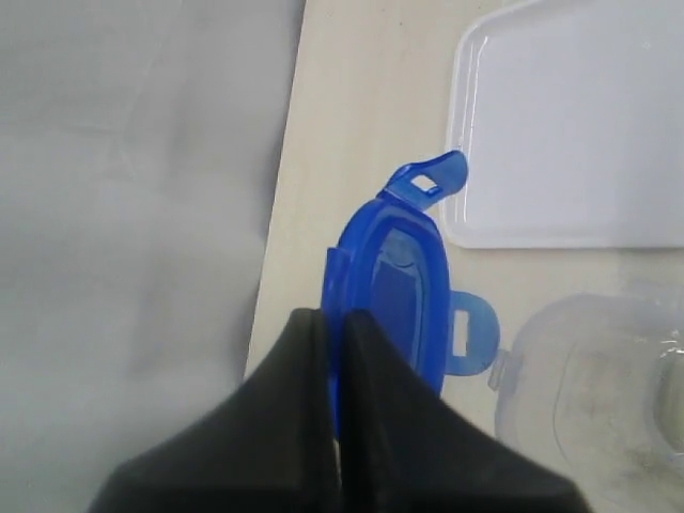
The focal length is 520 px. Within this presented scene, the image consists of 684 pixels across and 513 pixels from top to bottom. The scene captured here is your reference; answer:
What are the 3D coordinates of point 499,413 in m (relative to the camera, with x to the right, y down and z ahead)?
(0.109, 0.123, 0.360)

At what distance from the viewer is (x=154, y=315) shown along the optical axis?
50.9 cm

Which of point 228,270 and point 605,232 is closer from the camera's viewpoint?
point 605,232

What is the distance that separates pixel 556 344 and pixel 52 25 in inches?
18.53

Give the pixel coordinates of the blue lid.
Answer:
(389, 289)

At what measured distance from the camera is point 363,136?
1.653 feet

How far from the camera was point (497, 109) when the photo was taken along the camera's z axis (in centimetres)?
40.1

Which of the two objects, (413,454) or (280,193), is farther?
(280,193)

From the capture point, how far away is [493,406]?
0.364 m

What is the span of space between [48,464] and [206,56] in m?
0.405

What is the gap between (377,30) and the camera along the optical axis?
1.699ft

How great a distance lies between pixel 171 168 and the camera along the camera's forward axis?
1.708ft

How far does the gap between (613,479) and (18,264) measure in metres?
0.454

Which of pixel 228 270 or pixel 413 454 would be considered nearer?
pixel 413 454

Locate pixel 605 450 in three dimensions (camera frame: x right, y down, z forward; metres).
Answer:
(0.155, 0.127, 0.310)

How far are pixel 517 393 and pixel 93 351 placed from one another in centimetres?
35.8

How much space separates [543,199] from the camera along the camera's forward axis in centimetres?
36.1

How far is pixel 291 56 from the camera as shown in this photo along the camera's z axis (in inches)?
24.25
